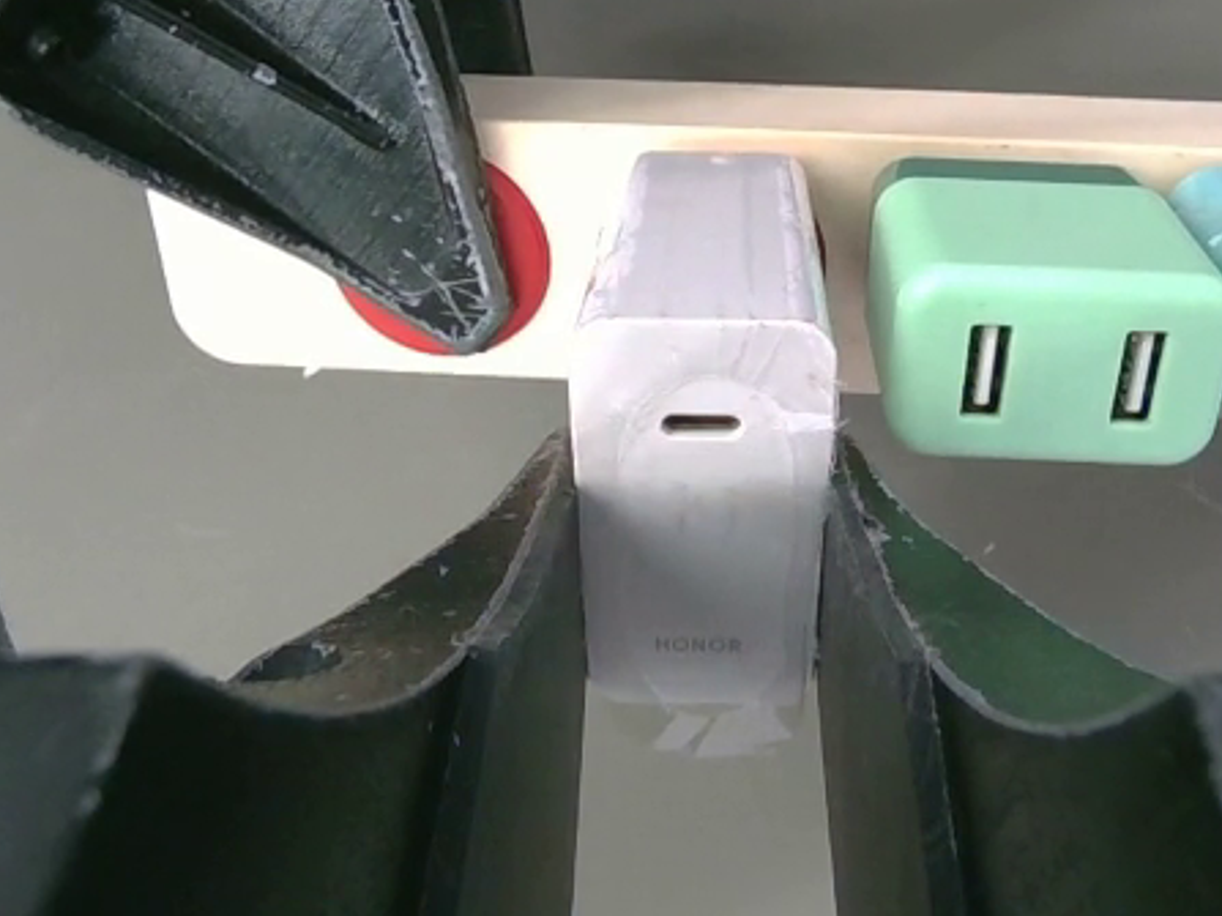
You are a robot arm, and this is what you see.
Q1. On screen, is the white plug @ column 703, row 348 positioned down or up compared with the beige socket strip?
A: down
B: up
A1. A

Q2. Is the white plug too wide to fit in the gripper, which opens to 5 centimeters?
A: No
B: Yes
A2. A

